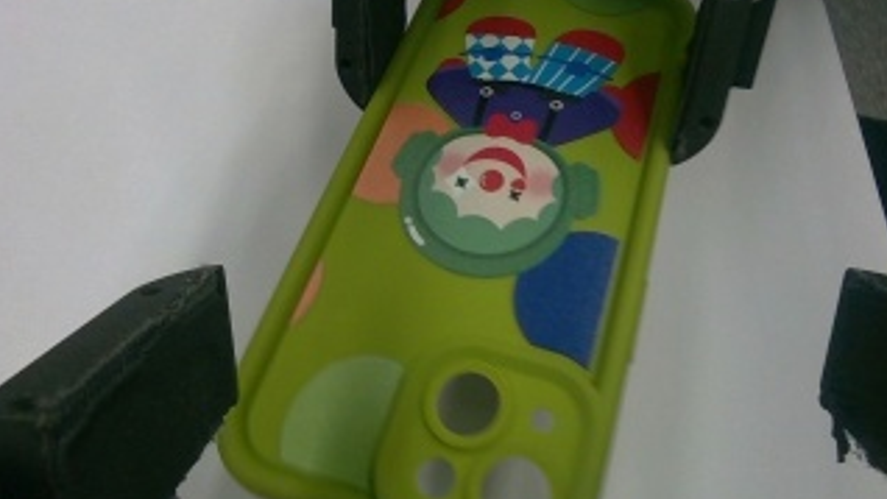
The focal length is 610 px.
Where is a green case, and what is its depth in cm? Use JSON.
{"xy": [436, 363], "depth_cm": 11.8}
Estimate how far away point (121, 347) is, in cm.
6.4
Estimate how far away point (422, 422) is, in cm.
11.3
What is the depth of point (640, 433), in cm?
18.0
